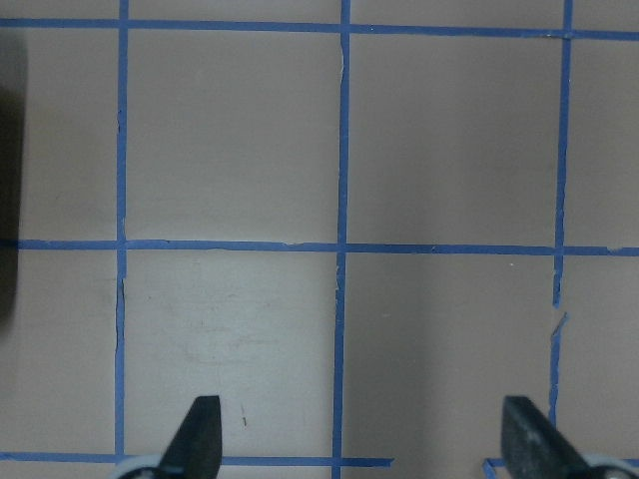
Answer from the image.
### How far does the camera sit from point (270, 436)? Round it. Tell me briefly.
The depth is 51 centimeters.

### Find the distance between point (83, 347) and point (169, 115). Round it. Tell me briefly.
About 27 centimeters.

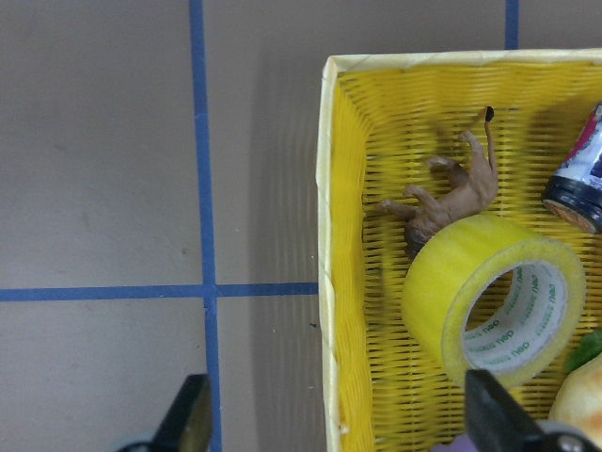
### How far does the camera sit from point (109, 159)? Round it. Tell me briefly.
The depth is 33 centimeters.

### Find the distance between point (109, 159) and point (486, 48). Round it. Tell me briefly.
About 30 centimeters.

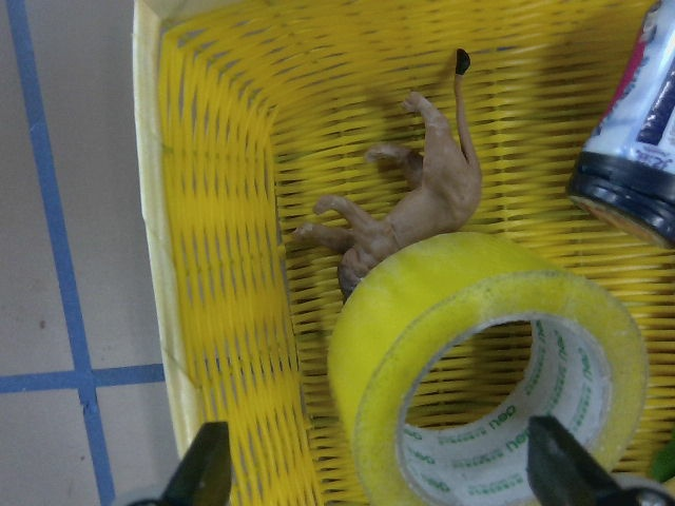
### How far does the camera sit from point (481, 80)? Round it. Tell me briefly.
The depth is 22 centimeters.

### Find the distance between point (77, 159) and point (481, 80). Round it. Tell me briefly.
About 20 centimeters.

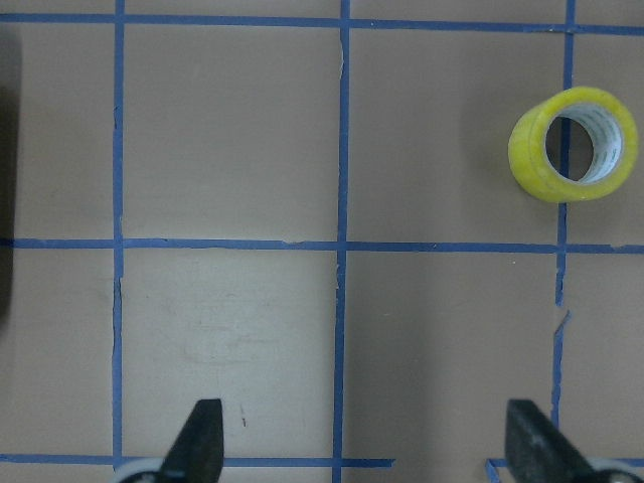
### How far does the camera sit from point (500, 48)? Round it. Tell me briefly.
The depth is 50 centimeters.

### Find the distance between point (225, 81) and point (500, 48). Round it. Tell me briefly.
About 30 centimeters.

